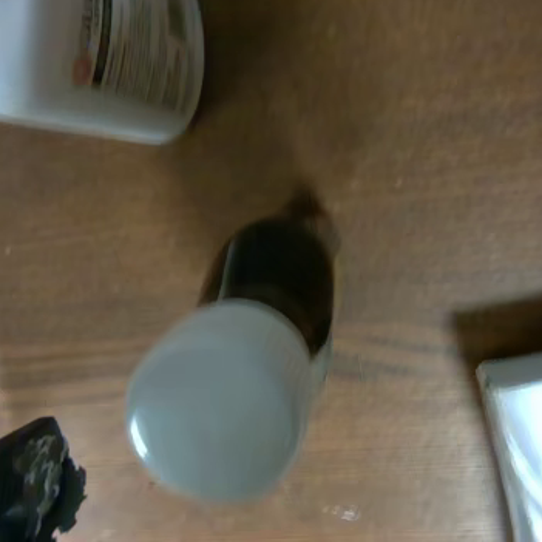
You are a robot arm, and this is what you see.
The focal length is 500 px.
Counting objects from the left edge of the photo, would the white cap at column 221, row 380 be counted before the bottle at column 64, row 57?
no
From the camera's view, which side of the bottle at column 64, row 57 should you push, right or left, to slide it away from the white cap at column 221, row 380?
right
